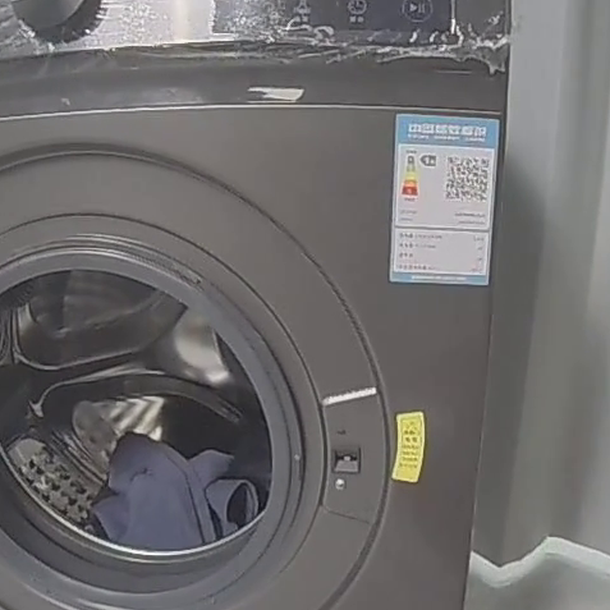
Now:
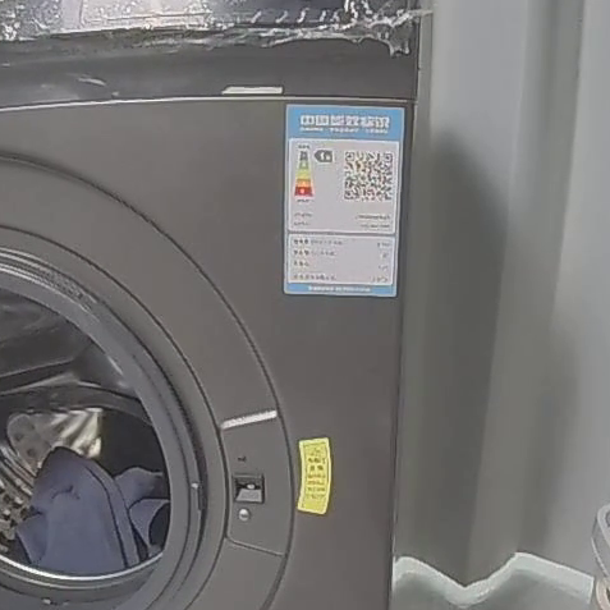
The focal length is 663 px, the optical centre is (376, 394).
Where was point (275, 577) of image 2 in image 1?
[365, 544]
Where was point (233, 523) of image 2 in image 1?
[329, 492]
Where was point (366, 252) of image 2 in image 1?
[464, 245]
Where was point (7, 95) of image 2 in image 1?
[131, 96]
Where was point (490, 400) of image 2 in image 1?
[529, 391]
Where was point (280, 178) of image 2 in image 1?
[389, 178]
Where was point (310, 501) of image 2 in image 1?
[403, 471]
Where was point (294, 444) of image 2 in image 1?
[392, 418]
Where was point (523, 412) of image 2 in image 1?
[558, 402]
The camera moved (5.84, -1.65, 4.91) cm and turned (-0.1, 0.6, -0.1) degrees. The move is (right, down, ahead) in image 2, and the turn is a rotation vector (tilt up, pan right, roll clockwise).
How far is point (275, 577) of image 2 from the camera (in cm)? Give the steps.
Same point in image 1: (365, 544)
Lens distortion: small
With the camera's turn undone = (365, 544) rotated by (0.1, -0.6, 0.1) degrees = (358, 543)
Parallax in x = 358 - 275 = 83 px
Pixels from centre = 358 - 376 = -18 px
Depth = (focal length × move right - pixels from centre × move ahead) / parallax = (663 × 5.84 - (-18) × 4.91) / 83 = (3871.92 - (-88.38)) / 83 = 3960.3 / 83 = 47.7 cm
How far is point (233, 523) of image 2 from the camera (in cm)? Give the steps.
Same point in image 1: (329, 492)
Lens distortion: small
With the camera's turn undone = (329, 492) rotated by (0.1, -0.6, 0.1) degrees = (322, 491)
Parallax in x = 322 - 233 = 89 px
Pixels from centre = 322 - 376 = -54 px
Depth = (focal length × move right - pixels from centre × move ahead) / parallax = (663 × 5.84 - (-54) × 4.91) / 89 = (3871.92 - (-265.14)) / 89 = 4137.06 / 89 = 46.5 cm
